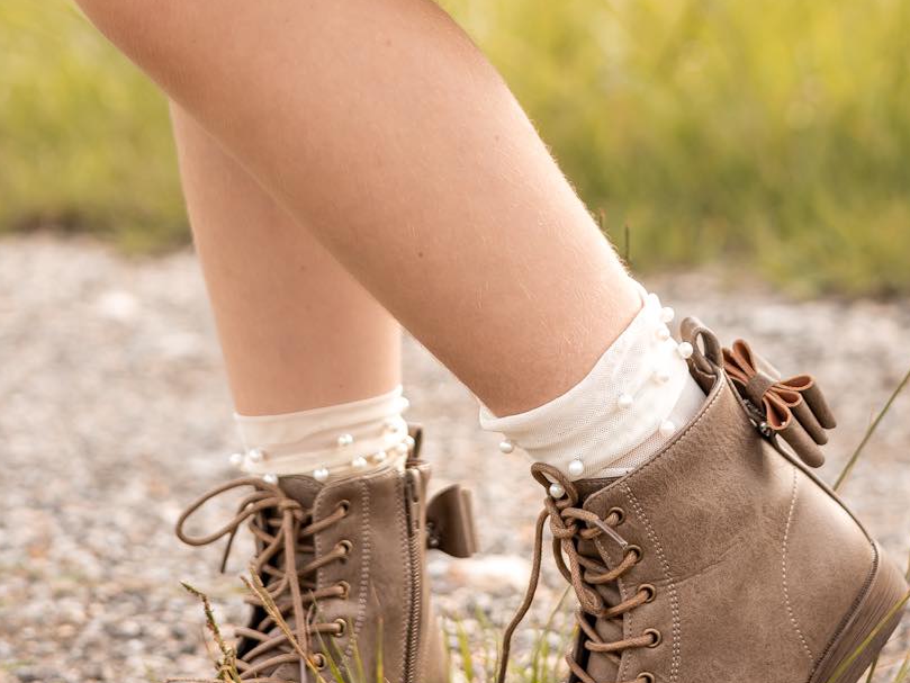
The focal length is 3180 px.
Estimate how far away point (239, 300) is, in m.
1.138
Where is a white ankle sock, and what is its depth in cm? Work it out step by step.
Position in the image: (610, 405)
Edges: (502, 451), (691, 352)
Span in pixels = sqrt((691 - 502)^2 + (451 - 352)^2) = 213 px
Real span ≈ 6.9 cm
Depth = focal length * real span / span in pixels = 3180 * 6.9 / 213 = 103.0 cm
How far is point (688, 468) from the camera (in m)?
1.039
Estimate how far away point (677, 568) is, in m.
1.041
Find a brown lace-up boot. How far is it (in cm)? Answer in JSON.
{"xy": [695, 619], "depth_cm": 104.2}
